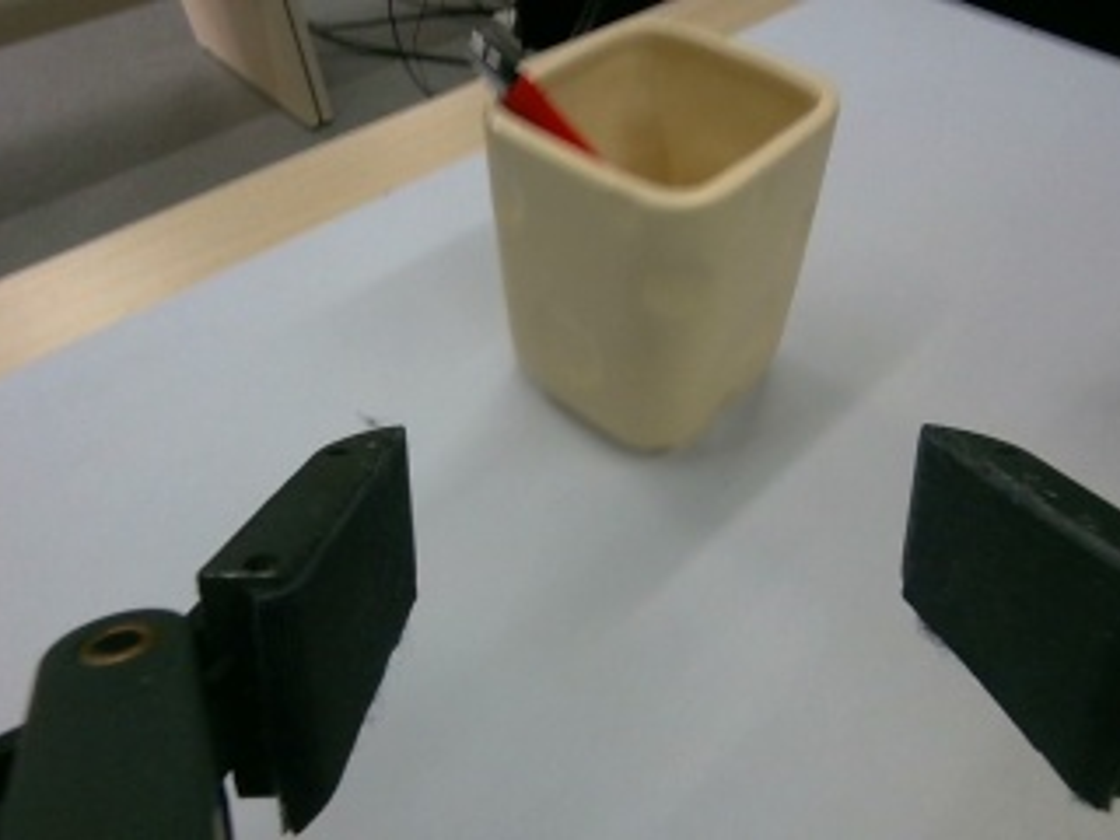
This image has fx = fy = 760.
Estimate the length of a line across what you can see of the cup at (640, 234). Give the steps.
Real span ≈ 9.6 cm
Endpoints: (497, 242), (809, 226)
Span in the image = √((809 − 497)² + (242 − 226)²) = 312 px
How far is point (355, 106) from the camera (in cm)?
170.9
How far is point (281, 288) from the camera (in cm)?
33.5
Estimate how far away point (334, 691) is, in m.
0.074
